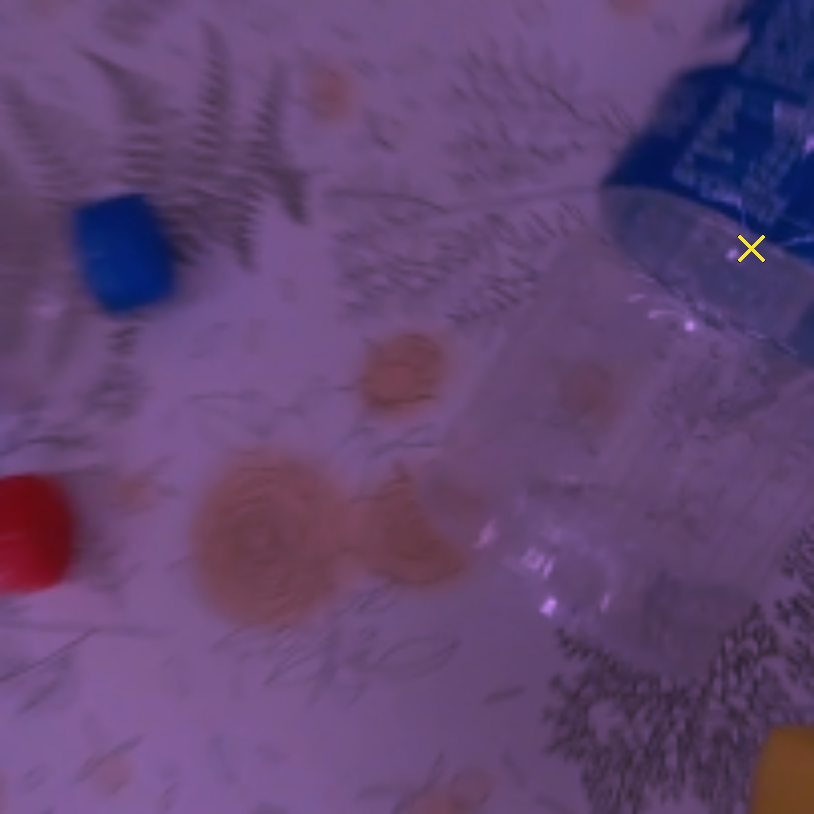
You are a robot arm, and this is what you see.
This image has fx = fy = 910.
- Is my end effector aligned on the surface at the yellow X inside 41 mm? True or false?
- false
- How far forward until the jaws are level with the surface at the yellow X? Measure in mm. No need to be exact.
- 79 mm
